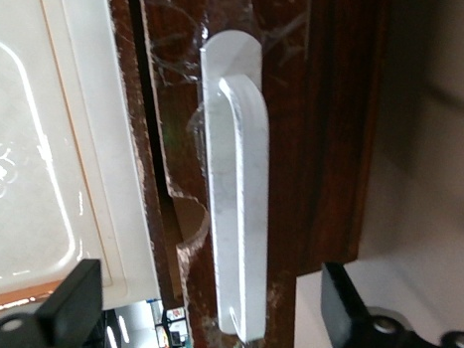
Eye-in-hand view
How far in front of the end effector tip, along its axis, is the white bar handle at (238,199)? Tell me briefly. Approximately 2.7 cm.
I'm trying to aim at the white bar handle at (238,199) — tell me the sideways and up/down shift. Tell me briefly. The move is 1.3 cm to the right and 1.2 cm up.
